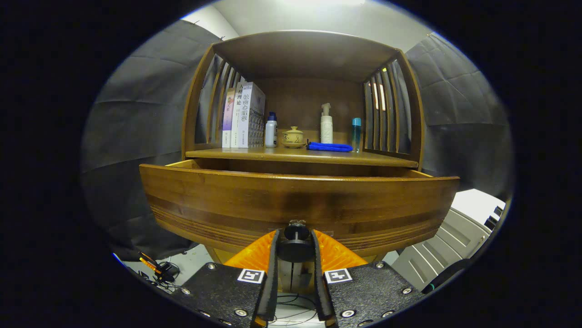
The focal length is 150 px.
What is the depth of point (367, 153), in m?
0.453
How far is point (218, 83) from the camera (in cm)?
33.6
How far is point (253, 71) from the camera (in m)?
0.467
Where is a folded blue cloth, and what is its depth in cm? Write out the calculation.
Location: (329, 147)
Edge pixels: (307, 146), (353, 148)
Span in the image = √((353 - 307)² + (148 - 146)²) = 46 px
Actual span ≈ 14.1 cm
Distance = focal length × actual span / span in the image = 150 × 14.1 / 46 = 46.0 cm
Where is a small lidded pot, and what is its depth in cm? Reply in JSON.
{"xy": [293, 137], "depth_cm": 48.0}
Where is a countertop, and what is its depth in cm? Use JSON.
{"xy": [300, 156], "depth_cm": 27.1}
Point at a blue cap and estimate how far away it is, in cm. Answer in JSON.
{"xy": [271, 130], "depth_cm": 47.7}
